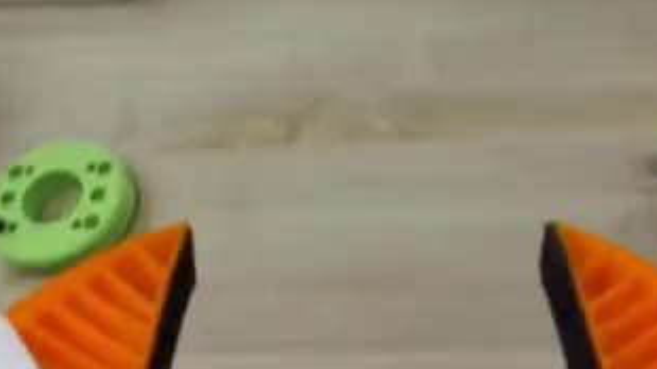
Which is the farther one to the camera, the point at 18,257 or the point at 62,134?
the point at 62,134

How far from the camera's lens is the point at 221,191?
477mm

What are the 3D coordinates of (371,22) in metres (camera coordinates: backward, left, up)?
(-0.533, -0.030, 0.111)

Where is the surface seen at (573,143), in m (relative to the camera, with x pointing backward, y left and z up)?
(-0.457, -0.146, 0.025)

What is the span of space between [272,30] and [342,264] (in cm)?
19.1

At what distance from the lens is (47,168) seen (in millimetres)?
481

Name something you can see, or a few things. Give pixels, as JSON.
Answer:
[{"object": "bright-green ring disc", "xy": [56, 204]}]

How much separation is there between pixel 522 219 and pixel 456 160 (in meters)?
0.055

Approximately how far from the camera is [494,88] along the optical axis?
48.8 centimetres

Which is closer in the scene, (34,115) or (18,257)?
(18,257)

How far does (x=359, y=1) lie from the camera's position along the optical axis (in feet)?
1.794

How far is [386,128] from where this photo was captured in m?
0.483

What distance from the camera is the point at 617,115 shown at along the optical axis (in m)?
0.462

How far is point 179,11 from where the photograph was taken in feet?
1.867

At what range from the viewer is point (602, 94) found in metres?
0.472

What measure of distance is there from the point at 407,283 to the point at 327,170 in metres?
0.090

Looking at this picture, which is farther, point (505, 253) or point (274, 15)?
point (274, 15)

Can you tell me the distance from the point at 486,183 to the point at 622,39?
139 millimetres
